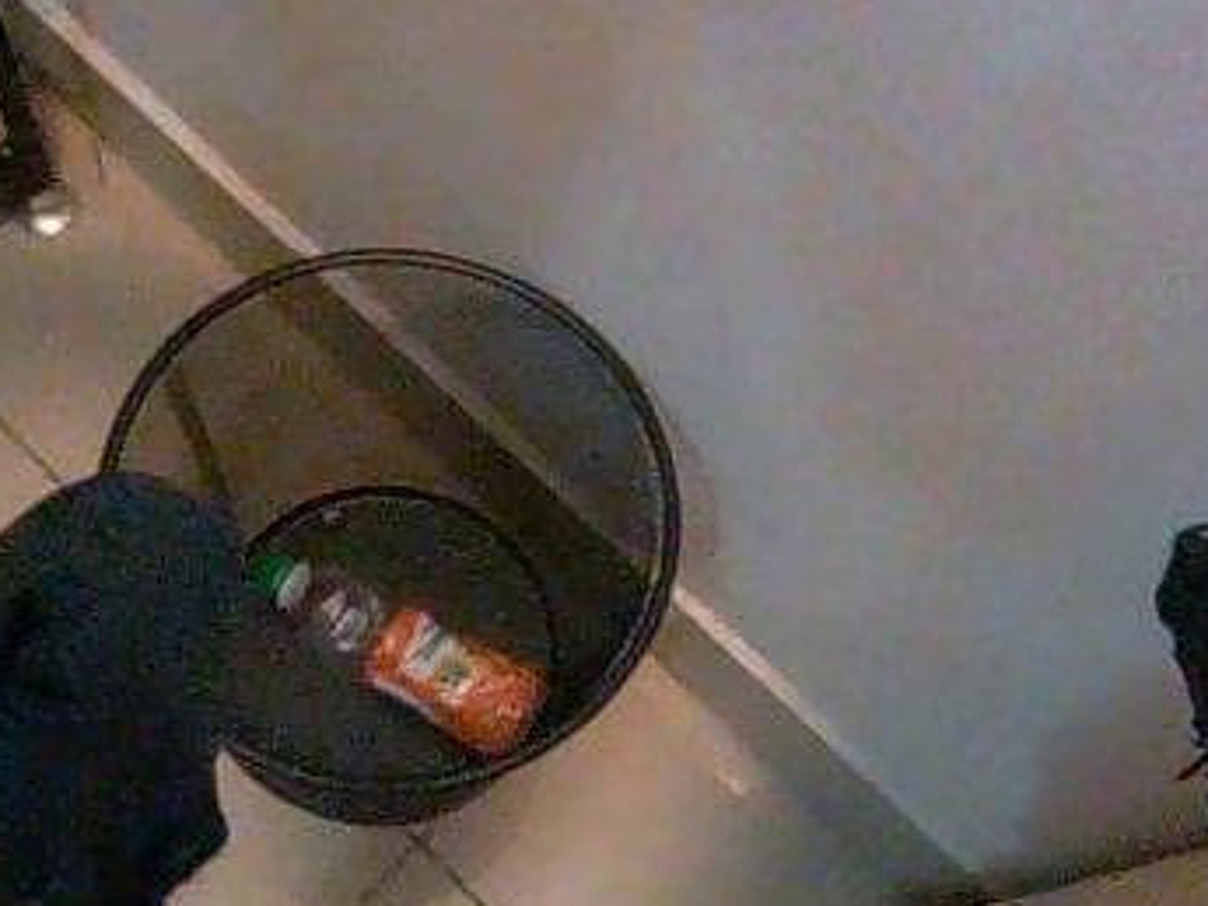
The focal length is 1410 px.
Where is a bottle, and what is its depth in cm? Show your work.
Pixel: (442, 673)
Edge pixels: (372, 688), (414, 607)
Size in the image = √((414 - 372)² + (688 - 607)²) = 91 px
Actual size ≈ 5.1 cm
Distance from the camera = focal length · actual size / size in the image = 1410 · 5.1 / 91 = 79.0 cm
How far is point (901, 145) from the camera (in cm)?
45.5
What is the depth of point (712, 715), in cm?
87.6
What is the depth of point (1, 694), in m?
0.07
